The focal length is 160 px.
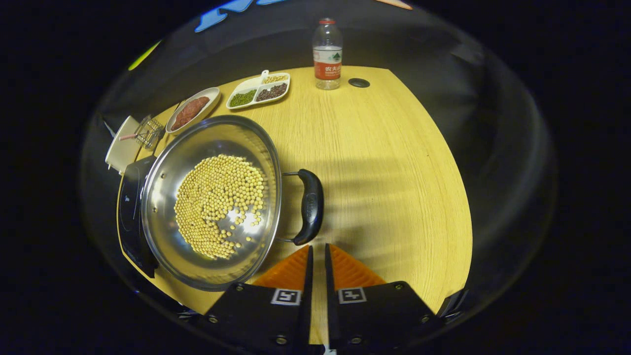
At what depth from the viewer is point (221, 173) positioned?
0.768 feet

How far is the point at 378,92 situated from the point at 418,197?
0.946 ft

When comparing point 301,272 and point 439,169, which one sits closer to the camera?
point 301,272

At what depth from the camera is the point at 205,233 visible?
0.194m

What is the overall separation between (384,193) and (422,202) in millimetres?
67

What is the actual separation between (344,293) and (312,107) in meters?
0.330

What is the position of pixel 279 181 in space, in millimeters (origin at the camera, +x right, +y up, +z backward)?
(-37, 1, -156)

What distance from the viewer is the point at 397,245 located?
0.181 meters

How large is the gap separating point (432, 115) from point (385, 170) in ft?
1.662

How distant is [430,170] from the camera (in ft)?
0.723

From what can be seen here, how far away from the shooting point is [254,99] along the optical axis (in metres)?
0.300

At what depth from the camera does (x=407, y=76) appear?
0.358 metres

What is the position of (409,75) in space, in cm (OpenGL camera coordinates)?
(32.0, 41.3, -35.3)

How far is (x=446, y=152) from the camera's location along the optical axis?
232 mm

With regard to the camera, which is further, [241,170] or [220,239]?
[241,170]

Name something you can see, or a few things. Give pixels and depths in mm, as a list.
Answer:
- table [390, 168]: 228 mm

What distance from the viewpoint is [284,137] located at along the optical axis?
10.41 inches

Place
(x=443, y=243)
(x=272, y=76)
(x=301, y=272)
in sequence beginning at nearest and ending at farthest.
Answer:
(x=301, y=272), (x=443, y=243), (x=272, y=76)
